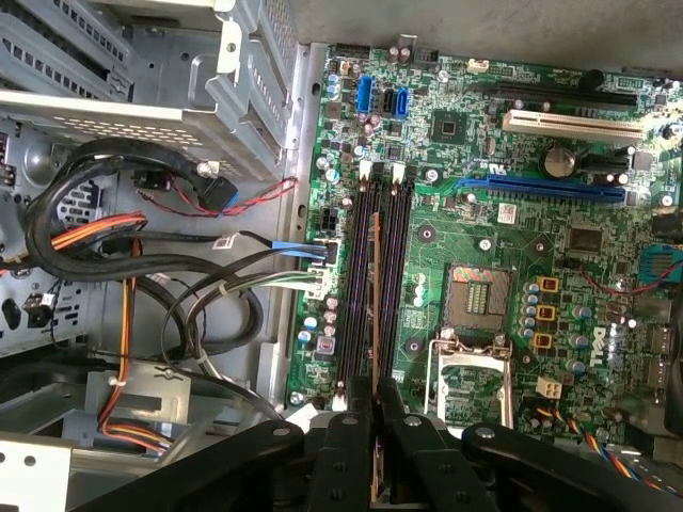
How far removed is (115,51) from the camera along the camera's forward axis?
0.874ft

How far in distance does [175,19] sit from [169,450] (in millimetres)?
269

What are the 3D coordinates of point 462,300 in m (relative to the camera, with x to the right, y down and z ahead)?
(0.079, 0.026, 0.278)

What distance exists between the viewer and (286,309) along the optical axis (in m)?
0.289

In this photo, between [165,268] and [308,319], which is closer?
[165,268]

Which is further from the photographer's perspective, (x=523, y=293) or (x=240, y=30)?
(x=523, y=293)

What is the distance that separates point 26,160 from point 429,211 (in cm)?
23.6

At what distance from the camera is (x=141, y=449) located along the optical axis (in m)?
0.286

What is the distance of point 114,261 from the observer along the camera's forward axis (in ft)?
0.720

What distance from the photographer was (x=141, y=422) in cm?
27.5

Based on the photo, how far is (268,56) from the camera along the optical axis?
0.685ft

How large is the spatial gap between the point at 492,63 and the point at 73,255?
286mm

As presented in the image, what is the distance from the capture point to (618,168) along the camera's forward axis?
26.8cm

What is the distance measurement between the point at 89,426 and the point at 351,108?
0.279 m

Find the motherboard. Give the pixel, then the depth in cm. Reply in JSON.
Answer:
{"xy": [503, 257], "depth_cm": 27.8}

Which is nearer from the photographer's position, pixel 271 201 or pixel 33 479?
pixel 33 479

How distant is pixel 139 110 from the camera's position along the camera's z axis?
0.150 metres

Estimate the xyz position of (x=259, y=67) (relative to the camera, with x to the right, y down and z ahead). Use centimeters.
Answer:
(-3.8, -8.8, 19.1)
